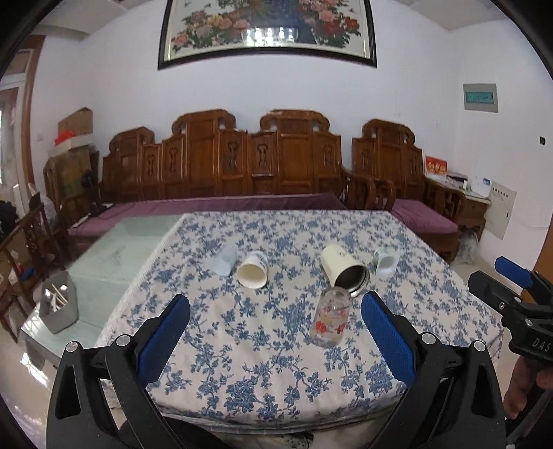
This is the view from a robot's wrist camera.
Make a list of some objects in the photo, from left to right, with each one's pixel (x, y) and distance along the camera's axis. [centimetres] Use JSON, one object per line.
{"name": "purple seat cushion", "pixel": [95, 226], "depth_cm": 106.0}
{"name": "white paper cup", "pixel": [252, 273], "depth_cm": 48.7}
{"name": "wooden sofa", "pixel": [294, 160], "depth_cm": 150.7}
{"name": "clear glass jar", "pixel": [331, 319], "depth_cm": 31.6}
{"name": "white paper cup", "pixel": [341, 269], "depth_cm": 43.4}
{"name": "white paper cup", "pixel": [385, 261], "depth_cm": 52.3}
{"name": "wooden sofa", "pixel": [386, 152], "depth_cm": 148.2}
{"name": "purple seat cushion", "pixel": [417, 216], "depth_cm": 114.2}

